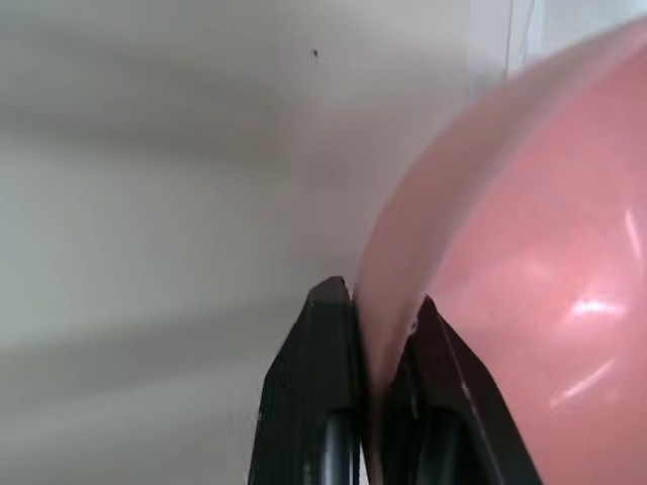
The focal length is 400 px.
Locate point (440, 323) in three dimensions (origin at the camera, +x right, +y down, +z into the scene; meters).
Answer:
(0.021, 0.014, 0.068)

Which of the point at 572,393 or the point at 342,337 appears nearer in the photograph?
the point at 342,337

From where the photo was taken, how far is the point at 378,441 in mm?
65

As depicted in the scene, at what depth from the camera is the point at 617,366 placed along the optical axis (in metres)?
0.140

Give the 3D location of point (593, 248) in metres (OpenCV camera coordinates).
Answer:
(0.092, 0.002, 0.133)

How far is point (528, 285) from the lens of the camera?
0.438ft

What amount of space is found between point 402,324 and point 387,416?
0.050ft

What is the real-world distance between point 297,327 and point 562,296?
11.1 centimetres

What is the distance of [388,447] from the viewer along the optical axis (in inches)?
2.47

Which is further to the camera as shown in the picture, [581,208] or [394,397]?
[581,208]

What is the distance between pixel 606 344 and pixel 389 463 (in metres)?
0.119

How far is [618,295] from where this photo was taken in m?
0.139

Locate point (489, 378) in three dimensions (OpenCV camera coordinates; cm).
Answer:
(2.7, 2.1, 6.2)

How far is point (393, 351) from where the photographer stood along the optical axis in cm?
6.4

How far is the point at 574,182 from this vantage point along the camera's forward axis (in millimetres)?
120

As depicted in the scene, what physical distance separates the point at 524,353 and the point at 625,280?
44 millimetres

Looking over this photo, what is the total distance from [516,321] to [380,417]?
0.294ft

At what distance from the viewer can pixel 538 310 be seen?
5.38 inches

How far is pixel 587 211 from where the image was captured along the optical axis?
126mm

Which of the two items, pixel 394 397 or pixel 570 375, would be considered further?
pixel 570 375
